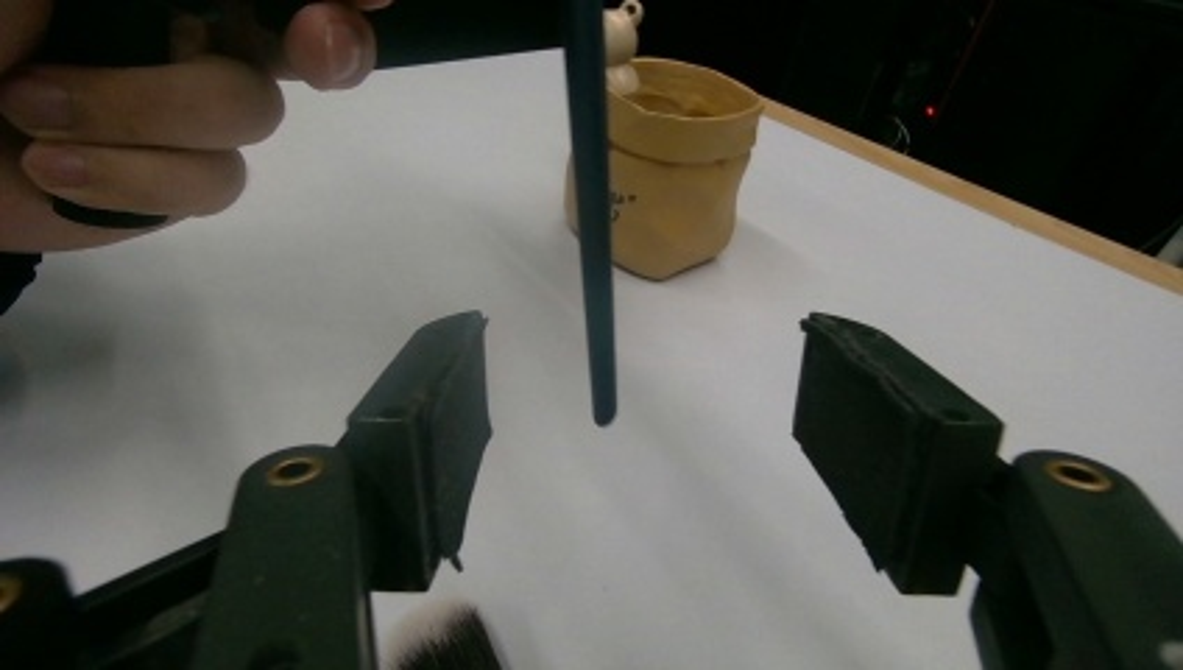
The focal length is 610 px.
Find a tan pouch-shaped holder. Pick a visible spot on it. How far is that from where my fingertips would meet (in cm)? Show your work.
Where the fingertips would meet: at (638, 369), depth ≈ 11.2 cm
Tan pouch-shaped holder: at (684, 124), depth ≈ 23.5 cm
Ahead = object depth - fingertip depth = 23.5 - 11.2 = 12.3 cm
Right of the fingertips ≈ 2.8 cm
Down from the fingertips ≈ -8.8 cm
Straight-line distance = √(ahead² + right² + down²) = √(12.3² + 2.8² + (-8.8)²) = 15.4 cm
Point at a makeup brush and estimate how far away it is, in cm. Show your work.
Pixel: (442, 640)
Edges: (394, 635), (489, 635)
Size in the image = 489 - 394 = 95 px
Real size ≈ 2.1 cm
Distance = focal length × real size / size in the image = 610 × 2.1 / 95 = 13.5 cm
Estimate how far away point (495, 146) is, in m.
0.382
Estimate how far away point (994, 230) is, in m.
0.356
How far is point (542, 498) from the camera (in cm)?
18.4
